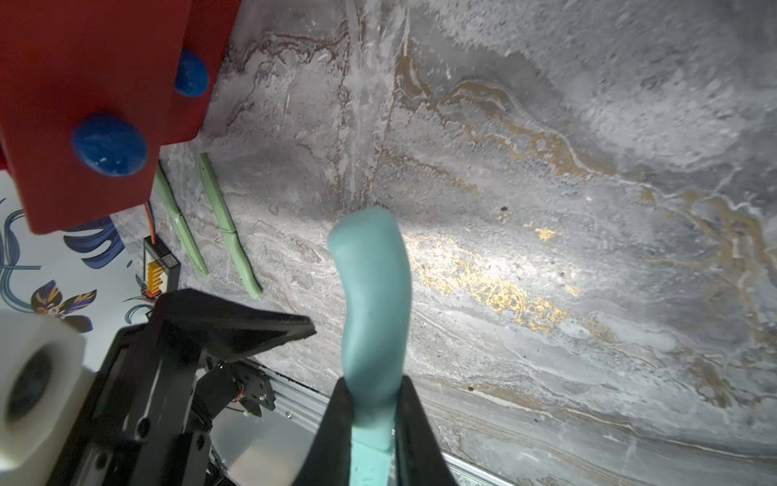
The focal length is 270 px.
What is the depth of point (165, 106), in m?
0.175
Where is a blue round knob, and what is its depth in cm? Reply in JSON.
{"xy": [109, 144], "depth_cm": 14.5}
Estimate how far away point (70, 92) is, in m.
0.133
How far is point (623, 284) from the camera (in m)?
0.156
